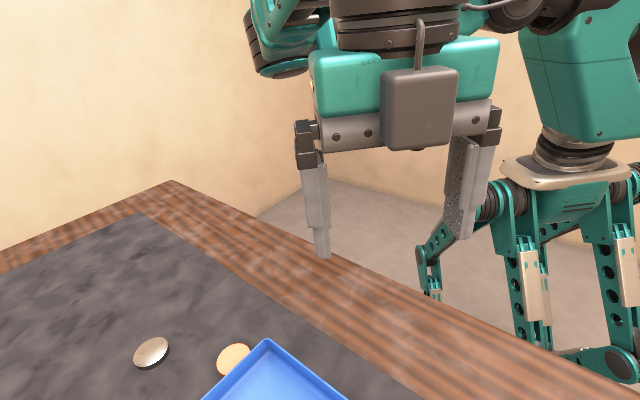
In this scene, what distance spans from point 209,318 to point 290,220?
60.00 inches

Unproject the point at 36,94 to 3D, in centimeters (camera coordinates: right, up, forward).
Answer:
(-100.3, 37.3, 108.8)

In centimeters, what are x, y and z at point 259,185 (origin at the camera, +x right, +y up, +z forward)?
(-39.5, 9.5, 201.1)

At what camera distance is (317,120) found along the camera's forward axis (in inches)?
7.18

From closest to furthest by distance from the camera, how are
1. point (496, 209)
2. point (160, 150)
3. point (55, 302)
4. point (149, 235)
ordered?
point (55, 302) < point (496, 209) < point (149, 235) < point (160, 150)

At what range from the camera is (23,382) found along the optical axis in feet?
1.279

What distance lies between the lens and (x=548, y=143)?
579 millimetres

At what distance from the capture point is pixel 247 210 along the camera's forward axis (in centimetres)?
198.7

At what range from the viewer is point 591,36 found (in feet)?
1.347

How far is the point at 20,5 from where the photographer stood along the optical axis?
39.54 inches

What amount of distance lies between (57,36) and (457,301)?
1.840 metres

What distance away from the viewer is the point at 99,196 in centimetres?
132.1

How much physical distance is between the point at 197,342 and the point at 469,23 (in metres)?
0.553

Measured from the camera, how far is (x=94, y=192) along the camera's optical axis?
1.303 meters

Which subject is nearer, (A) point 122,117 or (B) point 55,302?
(B) point 55,302

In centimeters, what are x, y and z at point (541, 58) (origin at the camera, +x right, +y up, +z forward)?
(34.4, 22.0, 47.7)

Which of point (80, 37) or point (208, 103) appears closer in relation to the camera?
point (80, 37)

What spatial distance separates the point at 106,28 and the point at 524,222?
1541 mm

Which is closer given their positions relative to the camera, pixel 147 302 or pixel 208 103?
pixel 147 302

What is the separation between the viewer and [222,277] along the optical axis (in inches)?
20.58

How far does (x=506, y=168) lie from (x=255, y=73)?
1.507 m

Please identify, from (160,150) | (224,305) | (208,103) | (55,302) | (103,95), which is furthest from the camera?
(208,103)

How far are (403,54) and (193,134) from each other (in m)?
1.605
